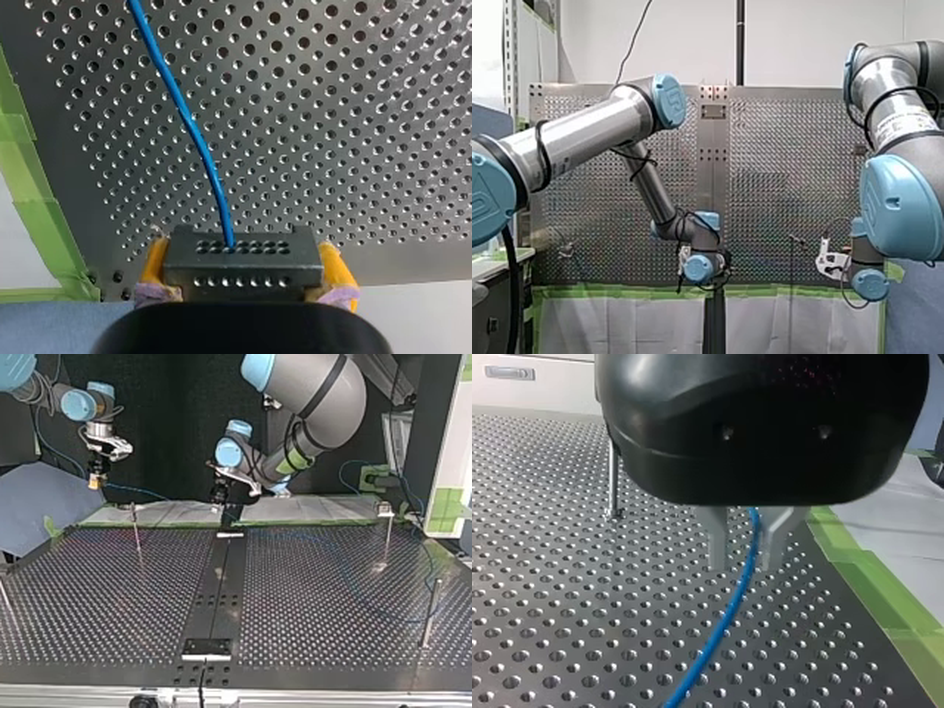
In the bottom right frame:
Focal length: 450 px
| deeper of the spot at pixel (642, 526) and the spot at pixel (891, 612) | spot at pixel (642, 526) |
| proximity winner the spot at pixel (811, 582) vs the spot at pixel (522, 611) | spot at pixel (522, 611) |
| the spot at pixel (534, 641) → the spot at pixel (891, 612) length (inches) | 9.8 |
| camera range to the spot at pixel (542, 598) (inches) | 12.1 |
| estimated depth of the spot at pixel (534, 641) (inches) | 10.3 |
| the spot at pixel (919, 658) z distance from camera (inches) | 11.4 |
